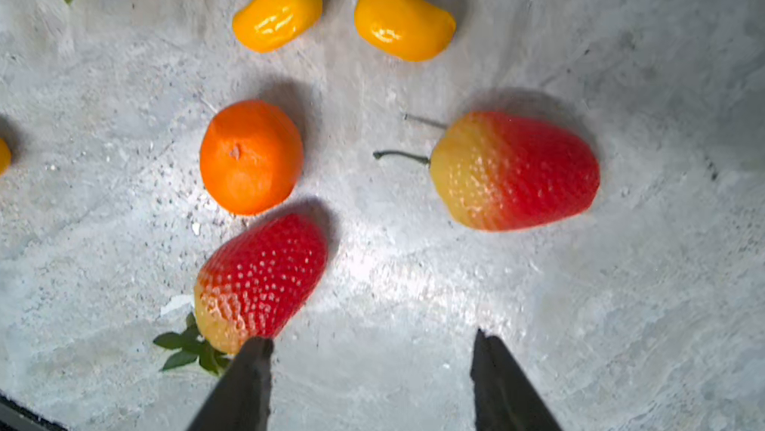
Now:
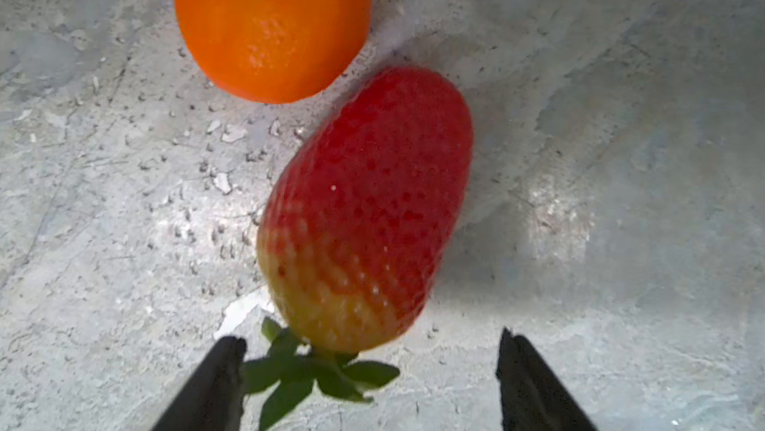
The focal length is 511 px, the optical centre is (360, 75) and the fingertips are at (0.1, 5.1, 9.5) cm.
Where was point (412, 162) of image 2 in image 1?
[284, 271]
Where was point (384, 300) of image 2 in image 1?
[241, 333]
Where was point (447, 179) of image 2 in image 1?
[300, 286]
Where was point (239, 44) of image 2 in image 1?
[224, 180]
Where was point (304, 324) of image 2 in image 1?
[205, 327]
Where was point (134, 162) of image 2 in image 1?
[155, 196]
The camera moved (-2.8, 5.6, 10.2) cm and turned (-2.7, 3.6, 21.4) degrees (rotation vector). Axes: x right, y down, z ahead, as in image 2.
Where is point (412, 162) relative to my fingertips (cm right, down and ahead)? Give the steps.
In image 1: (284, 271)
Lens distortion: small, but non-square pixels can throw off triangulation
Depth ≈ 10.9 cm
Right of the camera ≈ 1.1 cm
Down from the camera ≈ 1.7 cm
From the fingertips = (right, down, depth) - fingertips = (1.1, 1.7, 10.9) - (0.1, 5.1, 9.5) = (1.0, -3.4, 1.4) cm
Between the fingers? no
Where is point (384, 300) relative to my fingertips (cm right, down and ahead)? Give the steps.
In image 1: (241, 333)
Lens distortion: small, but non-square pixels can throw off triangulation
Depth ≈ 10.2 cm
Right of the camera ≈ 0.5 cm
Down from the camera ≈ 4.2 cm
From the fingertips = (right, down, depth) - fingertips = (0.5, 4.2, 10.2) - (0.1, 5.1, 9.5) = (0.4, -0.9, 0.7) cm
Between the fingers? maybe
